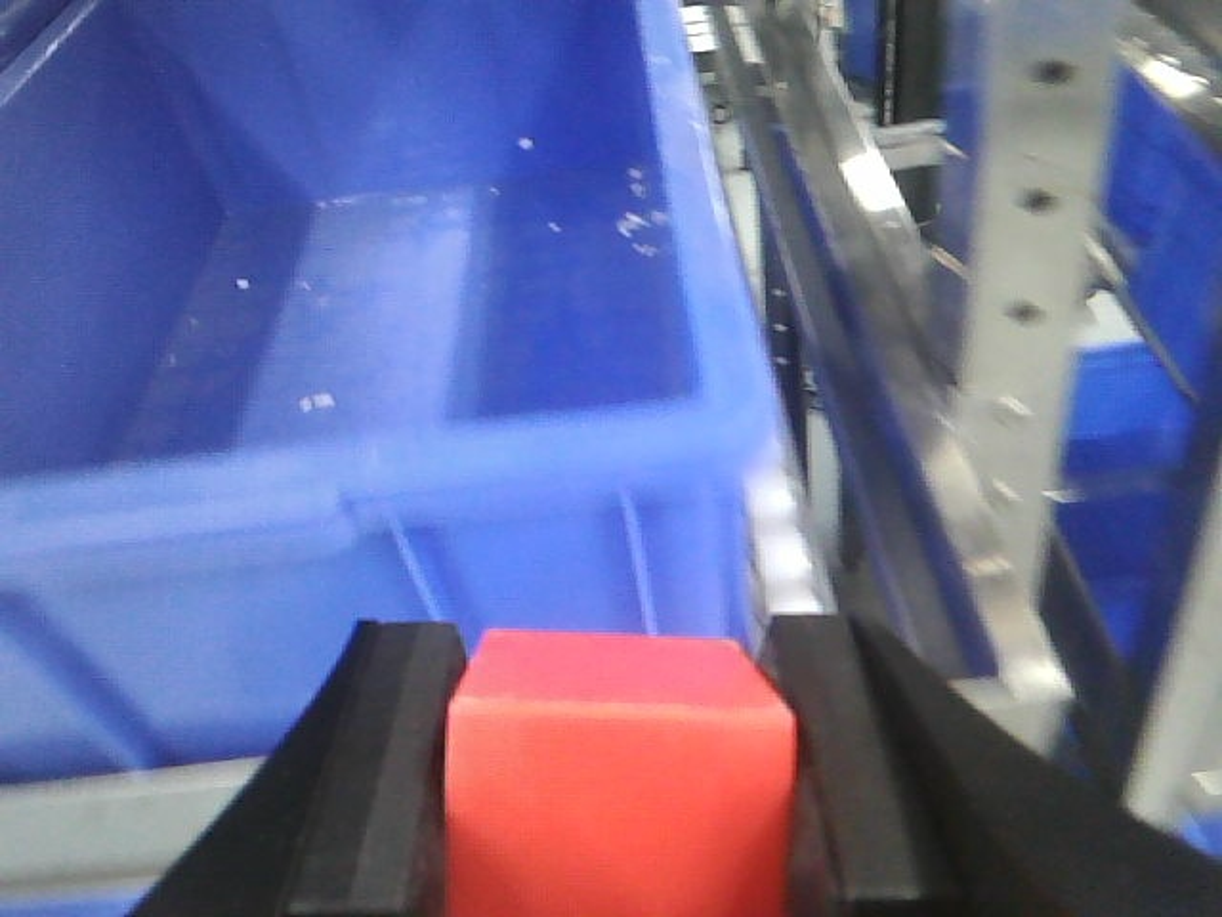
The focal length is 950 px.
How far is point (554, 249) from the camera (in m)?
0.63
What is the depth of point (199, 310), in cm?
60.3
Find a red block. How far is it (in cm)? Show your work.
Position in the image: (621, 765)
Opposite edges: (447, 773), (793, 773)
Span in the image = 793 − 447 = 346 px
Real span ≈ 3.1 cm
Distance = focal length × real span ÷ span in the image = 950 × 3.1 ÷ 346 = 8.5 cm
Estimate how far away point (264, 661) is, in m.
0.32
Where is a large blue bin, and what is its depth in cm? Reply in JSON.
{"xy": [379, 333], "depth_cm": 59.2}
